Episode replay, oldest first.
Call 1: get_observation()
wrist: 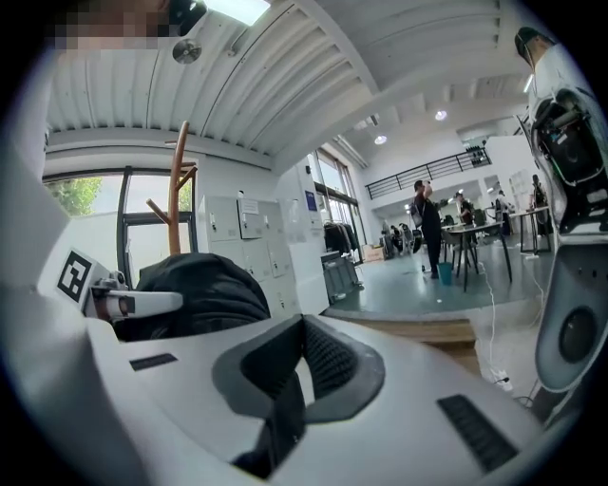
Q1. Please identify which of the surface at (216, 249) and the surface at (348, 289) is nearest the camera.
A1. surface at (216, 249)

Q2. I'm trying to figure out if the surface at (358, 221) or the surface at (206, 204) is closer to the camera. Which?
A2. surface at (206, 204)

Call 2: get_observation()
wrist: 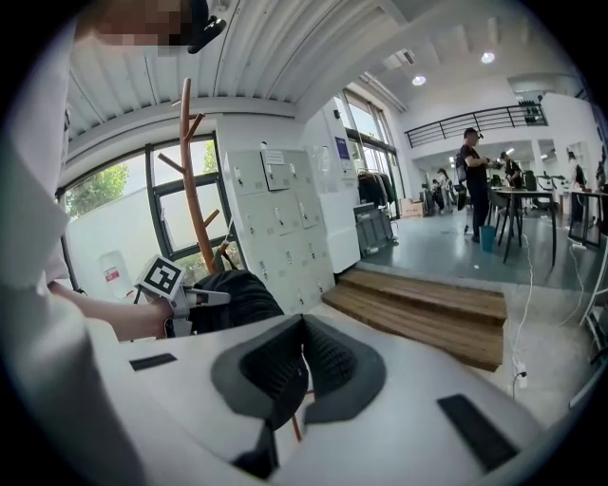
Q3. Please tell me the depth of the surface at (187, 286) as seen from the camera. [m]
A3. 0.23

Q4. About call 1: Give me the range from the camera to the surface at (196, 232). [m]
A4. 1.56

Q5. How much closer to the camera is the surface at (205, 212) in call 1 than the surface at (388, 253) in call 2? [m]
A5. 0.90

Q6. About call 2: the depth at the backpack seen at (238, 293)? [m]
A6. 0.31

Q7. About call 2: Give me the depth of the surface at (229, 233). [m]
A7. 1.78

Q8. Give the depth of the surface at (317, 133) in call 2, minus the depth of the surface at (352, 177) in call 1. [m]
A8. -3.90

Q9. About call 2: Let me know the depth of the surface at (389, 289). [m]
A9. 1.37

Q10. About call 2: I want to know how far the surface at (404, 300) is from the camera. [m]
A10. 1.20

